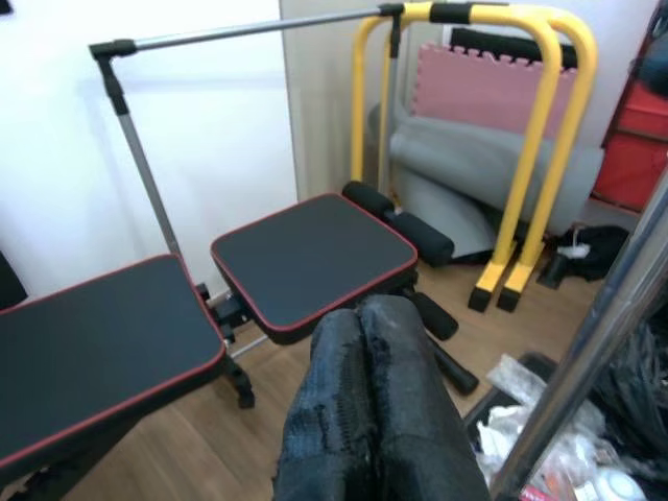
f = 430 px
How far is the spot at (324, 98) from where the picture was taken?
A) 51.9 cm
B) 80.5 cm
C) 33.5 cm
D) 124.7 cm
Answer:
D)
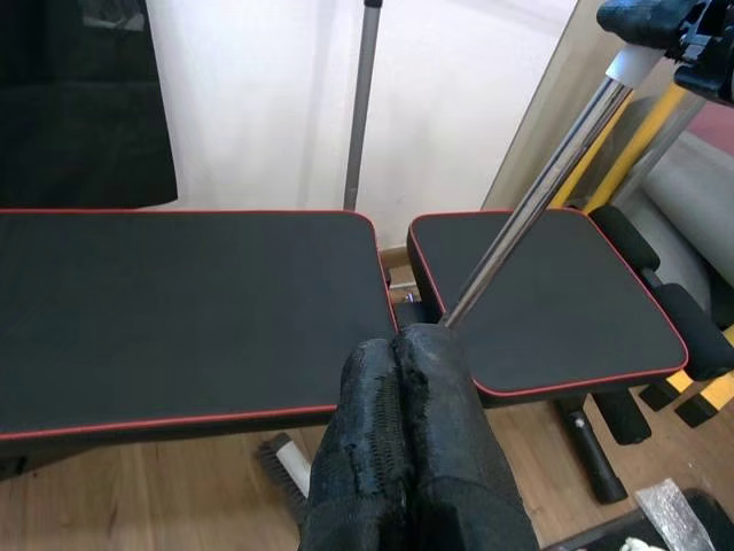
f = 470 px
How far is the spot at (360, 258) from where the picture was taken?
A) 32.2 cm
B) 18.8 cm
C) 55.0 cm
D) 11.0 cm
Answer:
C)
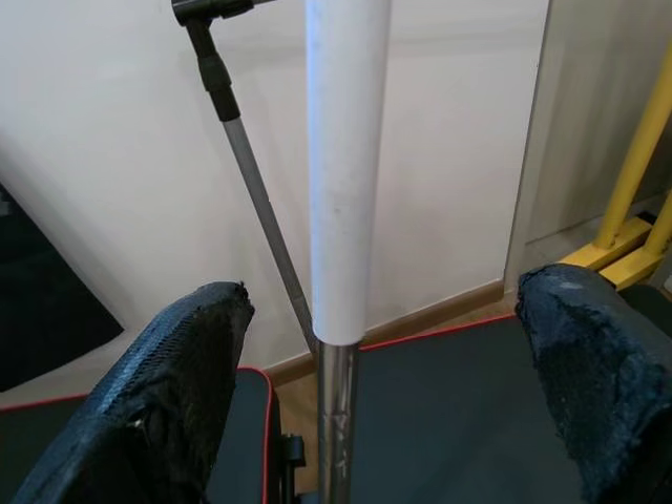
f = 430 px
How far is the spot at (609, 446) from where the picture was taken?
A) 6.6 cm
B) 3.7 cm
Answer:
A)
